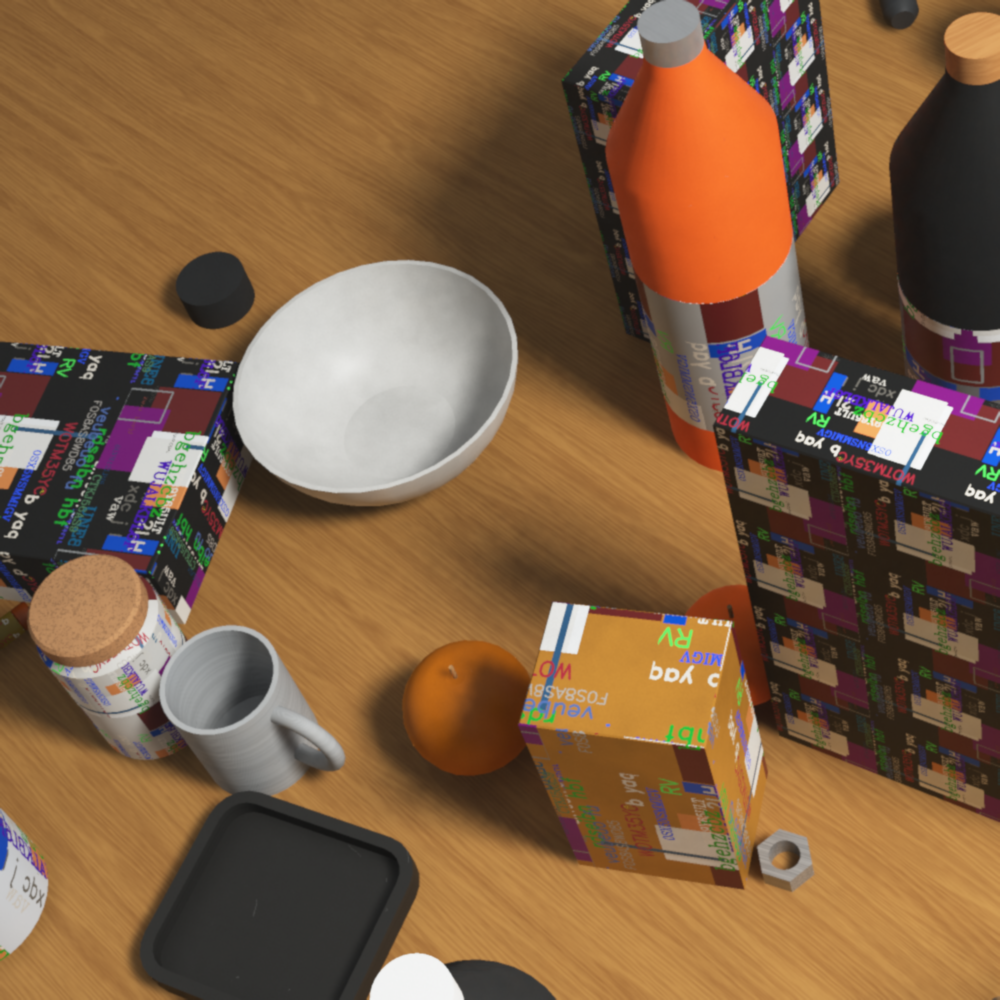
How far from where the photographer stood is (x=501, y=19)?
4.692 ft

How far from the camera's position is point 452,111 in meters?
1.385

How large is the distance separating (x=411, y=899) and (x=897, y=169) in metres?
0.452

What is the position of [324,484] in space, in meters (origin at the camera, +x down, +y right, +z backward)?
(-0.009, -0.107, -1.194)

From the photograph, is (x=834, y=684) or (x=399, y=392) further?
(x=399, y=392)

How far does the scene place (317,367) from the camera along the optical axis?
1242 millimetres

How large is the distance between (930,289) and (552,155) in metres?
0.427

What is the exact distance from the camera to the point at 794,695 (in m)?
0.999

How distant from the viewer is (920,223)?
0.939m

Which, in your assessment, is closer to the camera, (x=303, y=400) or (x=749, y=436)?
(x=749, y=436)

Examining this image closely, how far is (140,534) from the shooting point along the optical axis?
1.149m

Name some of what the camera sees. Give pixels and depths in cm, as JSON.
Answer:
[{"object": "cap", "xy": [215, 290], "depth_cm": 129.9}, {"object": "mug", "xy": [229, 692], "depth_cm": 112.1}]

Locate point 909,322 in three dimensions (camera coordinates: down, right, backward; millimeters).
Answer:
(-92, 213, -1017)

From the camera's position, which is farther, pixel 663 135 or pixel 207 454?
pixel 207 454

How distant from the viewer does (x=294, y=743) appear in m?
1.080

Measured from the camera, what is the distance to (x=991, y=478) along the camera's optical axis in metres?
0.781

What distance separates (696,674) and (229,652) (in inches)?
12.14

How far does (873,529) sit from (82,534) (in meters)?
0.524
